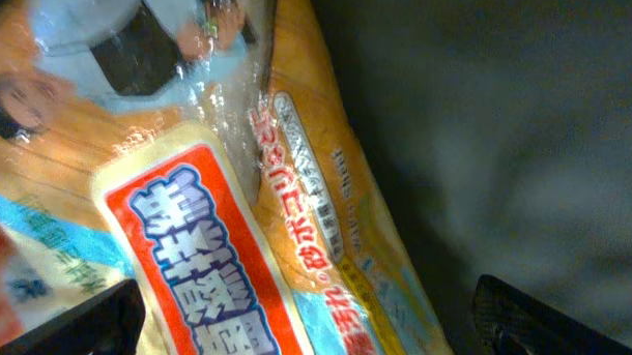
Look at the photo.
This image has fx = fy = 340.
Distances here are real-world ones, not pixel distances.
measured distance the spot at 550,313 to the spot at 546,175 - 1.9 inches.
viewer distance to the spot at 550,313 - 3.0 inches.
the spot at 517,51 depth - 3.9 inches.
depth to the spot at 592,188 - 4.1 inches.
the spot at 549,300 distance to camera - 4.6 inches.
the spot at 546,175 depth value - 4.2 inches.
